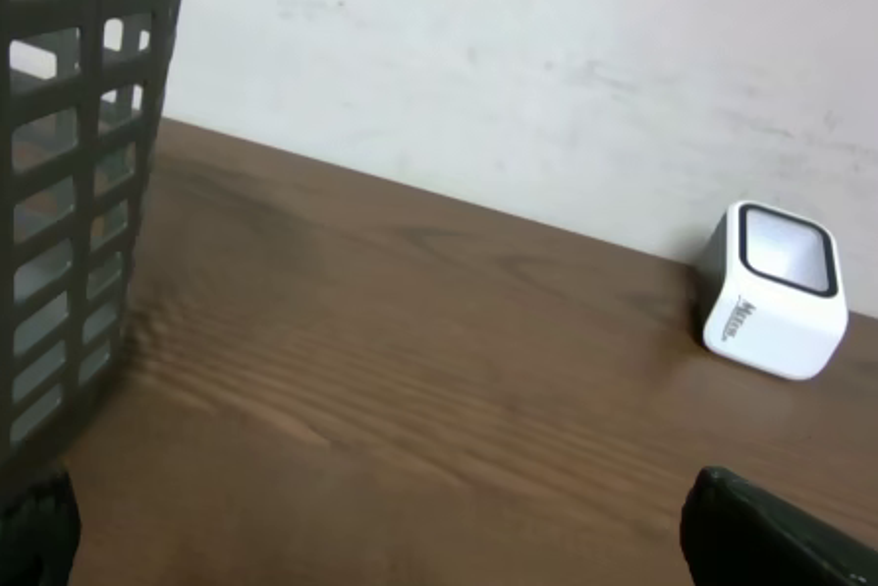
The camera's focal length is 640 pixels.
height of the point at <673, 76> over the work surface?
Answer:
It's 0.160 m up.
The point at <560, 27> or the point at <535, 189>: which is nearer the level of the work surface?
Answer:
The point at <535, 189> is lower.
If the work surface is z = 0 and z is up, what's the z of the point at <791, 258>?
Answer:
It's 0.074 m up.
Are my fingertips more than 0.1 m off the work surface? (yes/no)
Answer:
yes
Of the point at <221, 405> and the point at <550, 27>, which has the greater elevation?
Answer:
It's the point at <550, 27>.
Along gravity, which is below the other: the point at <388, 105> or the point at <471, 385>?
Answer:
It's the point at <471, 385>.
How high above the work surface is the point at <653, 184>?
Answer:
It's 0.065 m up.
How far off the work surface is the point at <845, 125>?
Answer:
It's 0.159 m up.
